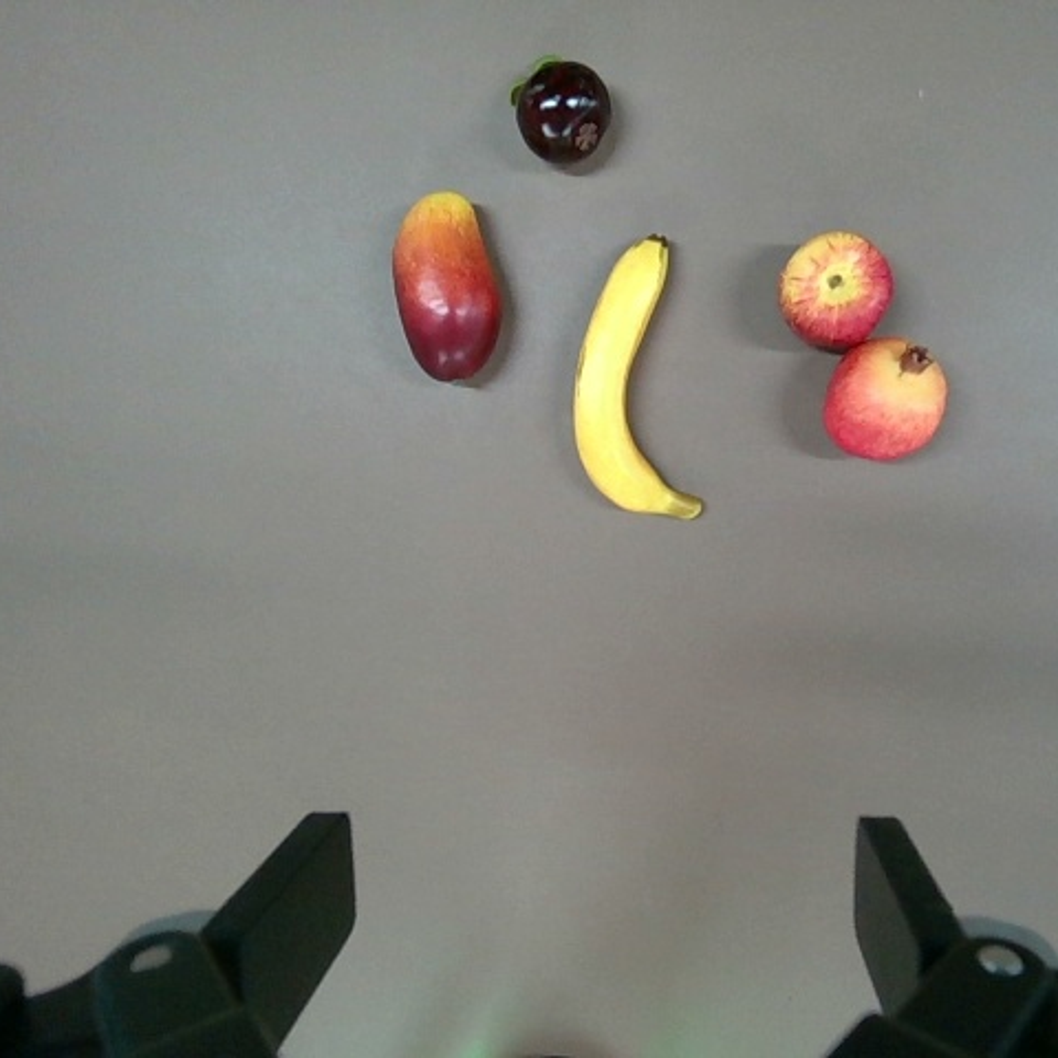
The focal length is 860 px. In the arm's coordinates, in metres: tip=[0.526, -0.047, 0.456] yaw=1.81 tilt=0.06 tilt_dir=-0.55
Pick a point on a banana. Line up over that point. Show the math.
Banana: pixel (613, 461)
Spot straight below the gripper: (671, 539)
Error right in the picture: about -0.037 m
Error up in the picture: about 0.059 m
Picture right, in the arm's axes = (cos(yaw), sin(yaw)) = (cos(1.81), sin(1.81)) = (-0.237, 0.972)
Picture up, in the arm's axes = (-sin(yaw), cos(yaw)) = (-0.972, -0.237)
Move = error right * picture right + error up * picture up = -0.037 * (-0.237, 0.972) + 0.059 * (-0.972, -0.237) = (-0.049, -0.050) m
New position = tip + move = (0.526, -0.047) + (-0.049, -0.050) = (0.477, -0.097) m
Length of the move = sqrt((-0.049)^2 + (-0.050)^2) = 0.070 m
Already lined up (within 0.02 m)? 0.070 >= 0.02, so no
